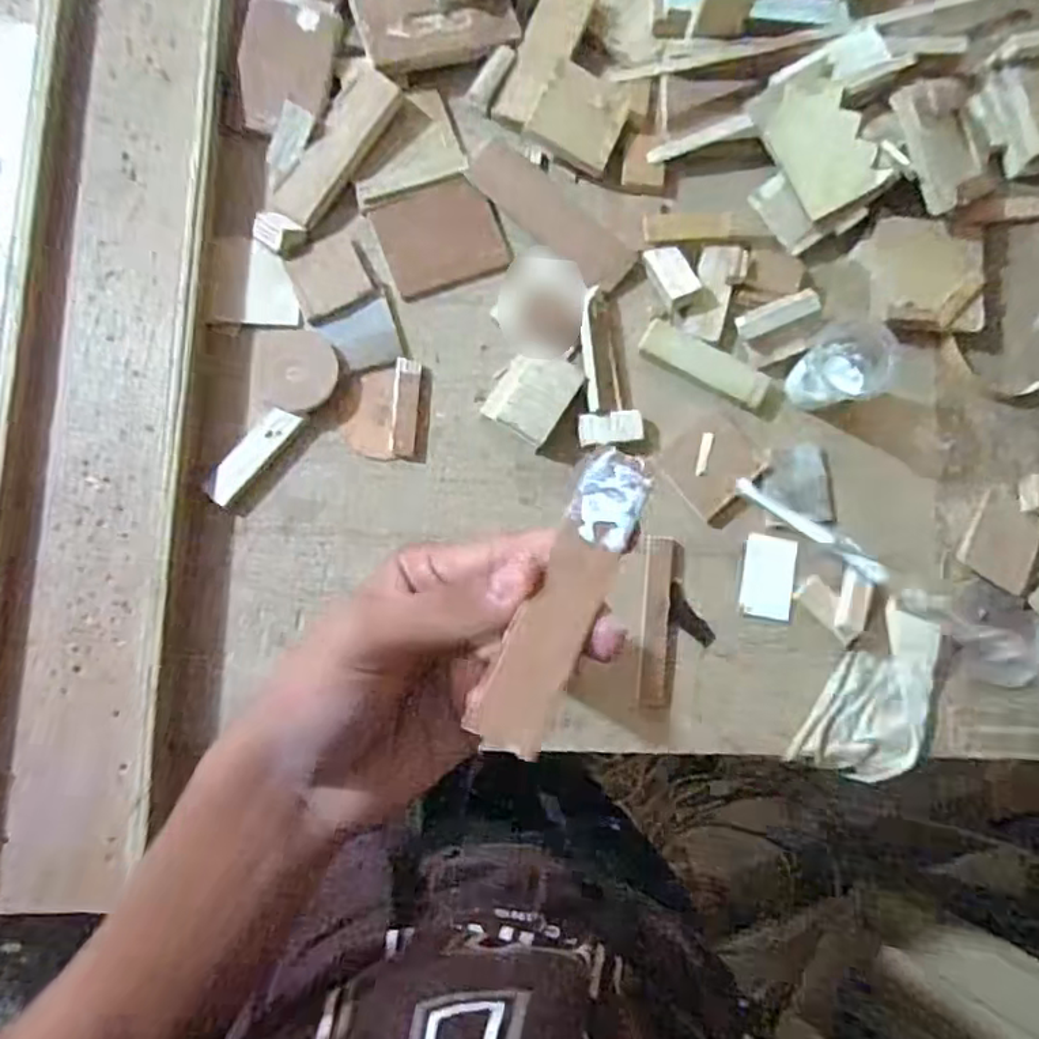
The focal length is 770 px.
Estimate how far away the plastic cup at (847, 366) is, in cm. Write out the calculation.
Edge pixels: (784, 383), (898, 356)
True span: about 10.4 cm
Apparent span = sqrt((898 - 784)^2 + (383 - 356)^2) = 117 px
Distance from the camera = focal length * true span / apparent span = 770 * 10.4 / 117 = 68.4 cm
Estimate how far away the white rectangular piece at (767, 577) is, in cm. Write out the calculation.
Edge pixels: (773, 535), (762, 620)
True span: about 7.6 cm
Apparent span = sqrt((773 - 762)^2 + (620 - 535)^2) = 86 px
Distance from the camera = focal length * true span / apparent span = 770 * 7.6 / 86 = 68.0 cm
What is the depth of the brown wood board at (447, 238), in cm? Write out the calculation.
Edge pixels: (383, 256), (496, 217)
True span: about 11.0 cm
Apparent span = sqrt((496 - 383)^2 + (256 - 217)^2) = 120 px
Distance from the camera = focal length * true span / apparent span = 770 * 11.0 / 120 = 70.6 cm
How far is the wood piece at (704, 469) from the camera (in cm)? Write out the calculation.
Edge pixels: (680, 495), (743, 433)
True span: about 8.0 cm
Apparent span = sqrt((743 - 680)^2 + (495 - 433)^2) = 88 px
Distance from the camera = focal length * true span / apparent span = 770 * 8.0 / 88 = 70.0 cm
